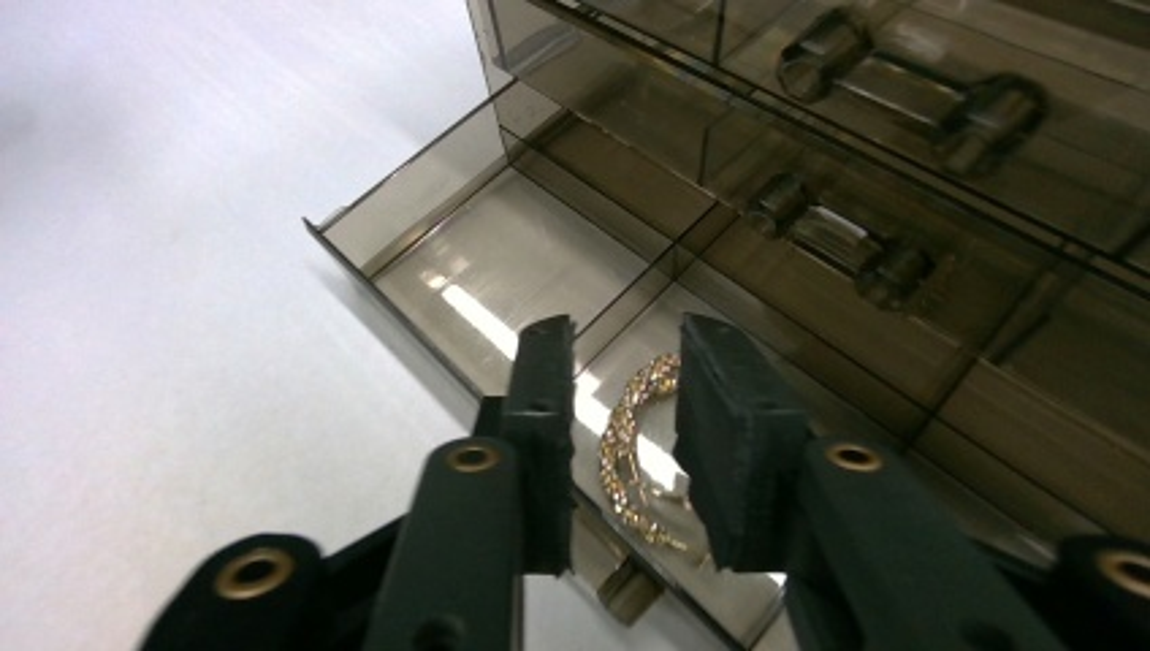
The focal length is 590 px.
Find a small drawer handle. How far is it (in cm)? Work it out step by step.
Position in the image: (980, 115)
Edge pixels: (785, 48), (1024, 139)
Apparent size = √((1024 − 785)² + (139 − 48)²) = 256 px
Real size ≈ 3.4 cm
Distance from the camera = focal length × real size / apparent size = 590 × 3.4 / 256 = 7.8 cm
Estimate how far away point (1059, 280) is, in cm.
9.0
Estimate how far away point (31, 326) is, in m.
0.195
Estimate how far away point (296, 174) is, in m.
0.218
